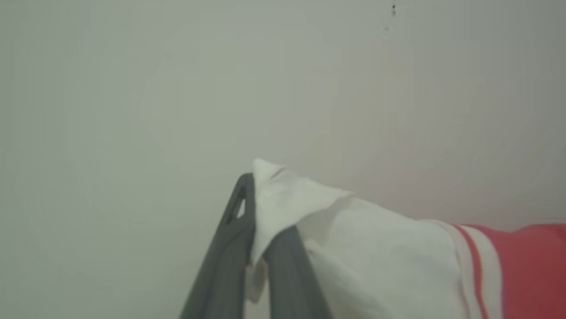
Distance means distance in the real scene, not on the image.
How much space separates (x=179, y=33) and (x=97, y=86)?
0.114m

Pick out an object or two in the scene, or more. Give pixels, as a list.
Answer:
- garment (555, 293)

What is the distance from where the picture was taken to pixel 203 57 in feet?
1.046

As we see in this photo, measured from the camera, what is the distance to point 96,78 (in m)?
0.301

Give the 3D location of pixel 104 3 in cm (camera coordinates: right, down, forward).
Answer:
(-20.2, -17.7, 29.3)

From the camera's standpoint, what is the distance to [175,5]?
307mm

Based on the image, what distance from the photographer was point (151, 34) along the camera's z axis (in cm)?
30.6

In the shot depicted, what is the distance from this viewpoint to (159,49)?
0.310m

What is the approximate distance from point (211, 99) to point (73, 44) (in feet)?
0.548

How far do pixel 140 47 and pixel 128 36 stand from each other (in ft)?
0.058

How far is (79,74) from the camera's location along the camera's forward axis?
11.71 inches

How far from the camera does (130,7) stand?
0.298 m

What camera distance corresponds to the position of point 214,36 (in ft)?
1.046

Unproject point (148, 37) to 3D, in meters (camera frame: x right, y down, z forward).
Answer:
(-0.156, -0.142, 0.306)

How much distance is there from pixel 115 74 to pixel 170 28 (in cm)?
8.4
